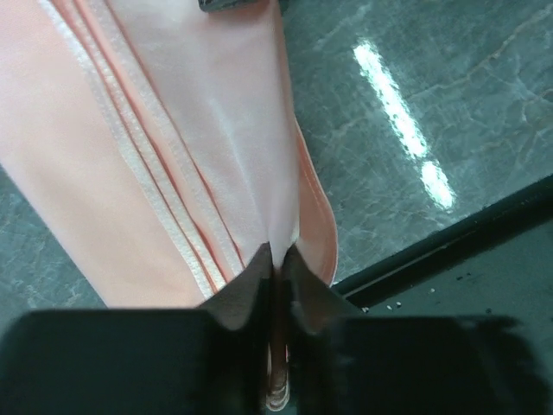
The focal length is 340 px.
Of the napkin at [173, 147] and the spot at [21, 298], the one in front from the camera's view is the napkin at [173, 147].
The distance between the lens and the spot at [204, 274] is 7 inches.
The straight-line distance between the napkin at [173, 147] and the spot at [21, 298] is 6 inches.
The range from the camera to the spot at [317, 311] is 3 inches.
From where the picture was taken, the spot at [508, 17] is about 6 inches away.
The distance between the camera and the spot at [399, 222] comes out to 7 inches.
